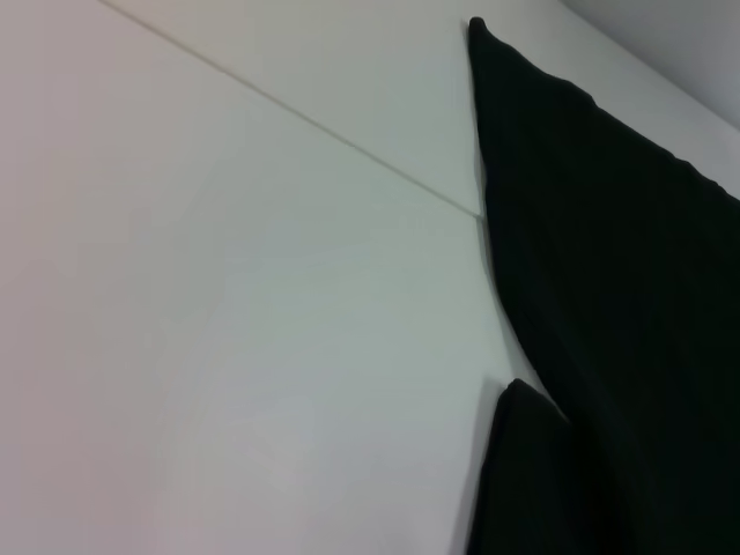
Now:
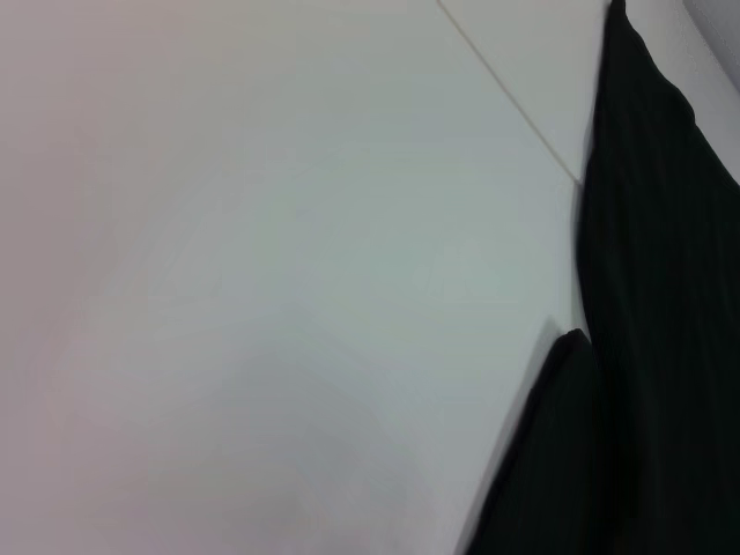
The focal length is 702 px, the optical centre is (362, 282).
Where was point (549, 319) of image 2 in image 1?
[487, 377]
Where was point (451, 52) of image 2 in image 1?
[297, 142]
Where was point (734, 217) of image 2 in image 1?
[669, 182]
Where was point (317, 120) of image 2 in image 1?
[143, 277]
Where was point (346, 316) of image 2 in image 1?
[223, 484]
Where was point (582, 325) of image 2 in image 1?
[524, 369]
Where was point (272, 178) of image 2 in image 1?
[94, 365]
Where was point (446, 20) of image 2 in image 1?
[284, 112]
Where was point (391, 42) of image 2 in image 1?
[221, 159]
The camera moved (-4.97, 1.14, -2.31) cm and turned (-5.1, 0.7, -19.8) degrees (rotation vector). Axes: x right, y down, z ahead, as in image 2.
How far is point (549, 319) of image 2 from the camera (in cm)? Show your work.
Match in image 1: (487, 377)
Lens distortion: small
Corrected for the turn = (487, 377) rotated by (5.1, -0.7, 19.8) degrees = (449, 350)
Disparity in x = 449 − 549 = -100 px
Pixels from centre = 449 − 362 = 87 px
Depth = (focal length × move right − pixels from centre × move ahead) ÷ disparity = (702 × (-4.97) − 87 × (-2.31)) ÷ (-100) = (-3488.94 − (-200.97)) ÷ (-100) = -3287.97 ÷ (-100) = 32.9 cm
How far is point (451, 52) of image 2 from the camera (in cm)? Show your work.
Match in image 1: (297, 142)
Lens distortion: small
Corrected for the turn = (297, 142) rotated by (5.1, -0.7, 19.8) degrees = (350, 61)
Disparity in x = 350 − 451 = -101 px
Pixels from centre = 350 − 362 = -12 px
Depth = (focal length × move right − pixels from centre × move ahead) ÷ disparity = (702 × (-4.97) − (-12) × (-2.31)) ÷ (-101) = (-3488.94 − 27.72) ÷ (-101) = -3516.66 ÷ (-101) = 34.8 cm
